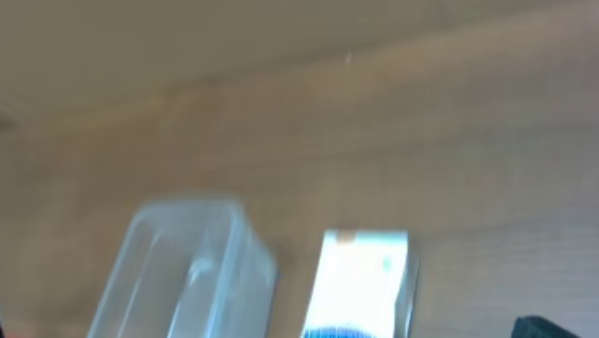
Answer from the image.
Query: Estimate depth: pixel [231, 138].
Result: 70.3 cm
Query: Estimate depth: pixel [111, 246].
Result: 67.6 cm
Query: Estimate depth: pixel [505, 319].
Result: 42.9 cm
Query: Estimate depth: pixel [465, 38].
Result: 62.9 cm
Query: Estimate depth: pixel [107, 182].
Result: 76.2 cm
